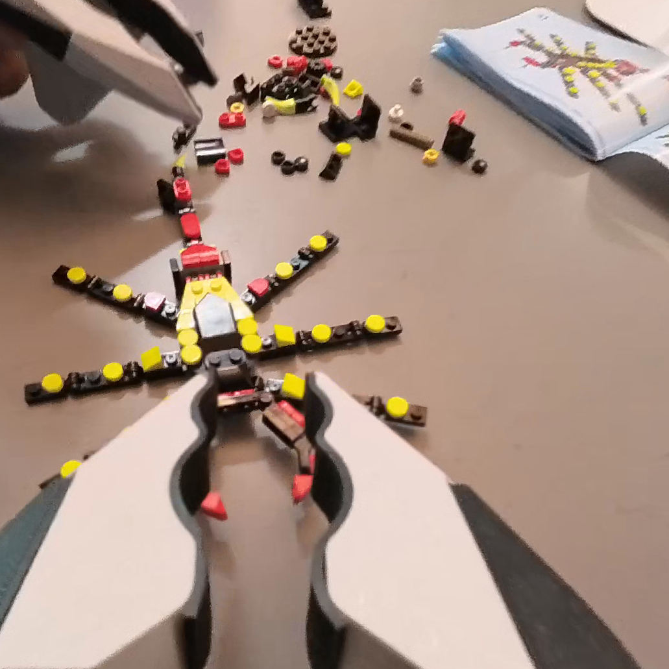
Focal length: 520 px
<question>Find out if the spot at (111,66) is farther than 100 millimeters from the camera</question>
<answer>Yes</answer>
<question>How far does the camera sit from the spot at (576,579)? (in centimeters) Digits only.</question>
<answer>19</answer>
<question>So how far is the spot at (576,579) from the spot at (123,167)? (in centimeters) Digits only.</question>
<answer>29</answer>
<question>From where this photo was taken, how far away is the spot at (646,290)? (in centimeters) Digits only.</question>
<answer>28</answer>
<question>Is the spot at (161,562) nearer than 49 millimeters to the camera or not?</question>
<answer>No</answer>
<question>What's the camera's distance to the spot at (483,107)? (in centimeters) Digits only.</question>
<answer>36</answer>
